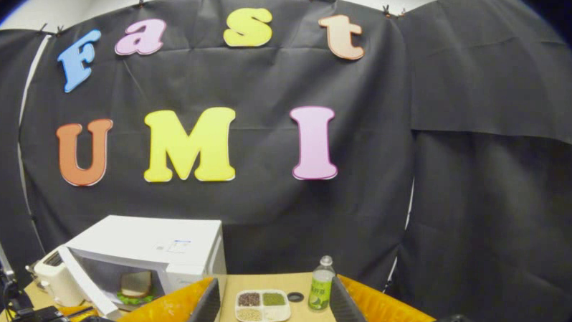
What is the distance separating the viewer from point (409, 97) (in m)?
0.901

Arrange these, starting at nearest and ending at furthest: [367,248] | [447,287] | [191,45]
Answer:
[447,287], [191,45], [367,248]

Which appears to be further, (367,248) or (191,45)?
(367,248)

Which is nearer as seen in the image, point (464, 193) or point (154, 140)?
point (464, 193)

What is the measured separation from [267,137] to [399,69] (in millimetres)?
710

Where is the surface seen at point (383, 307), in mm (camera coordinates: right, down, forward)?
(54, 83, 89)

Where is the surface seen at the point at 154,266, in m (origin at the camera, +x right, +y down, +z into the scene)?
(-0.285, 0.251, 0.388)

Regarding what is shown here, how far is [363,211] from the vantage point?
2.989ft

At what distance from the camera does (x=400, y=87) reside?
898 millimetres

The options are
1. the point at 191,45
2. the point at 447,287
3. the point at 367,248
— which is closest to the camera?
the point at 447,287

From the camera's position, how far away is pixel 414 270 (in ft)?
2.617

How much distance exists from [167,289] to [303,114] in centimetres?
78.3

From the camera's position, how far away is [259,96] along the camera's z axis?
2.788 ft

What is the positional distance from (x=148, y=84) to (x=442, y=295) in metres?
1.505

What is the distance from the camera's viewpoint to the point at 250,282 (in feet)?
2.219

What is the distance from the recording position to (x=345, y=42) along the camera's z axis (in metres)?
0.874

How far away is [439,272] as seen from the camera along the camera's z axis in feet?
2.183

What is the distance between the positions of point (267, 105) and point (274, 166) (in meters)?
0.263

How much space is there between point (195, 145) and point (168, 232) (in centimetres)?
39.0

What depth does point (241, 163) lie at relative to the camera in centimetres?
84.9

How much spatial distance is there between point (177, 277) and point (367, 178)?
2.632 feet

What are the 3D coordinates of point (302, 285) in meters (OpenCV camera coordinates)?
(0.063, 0.474, 0.672)
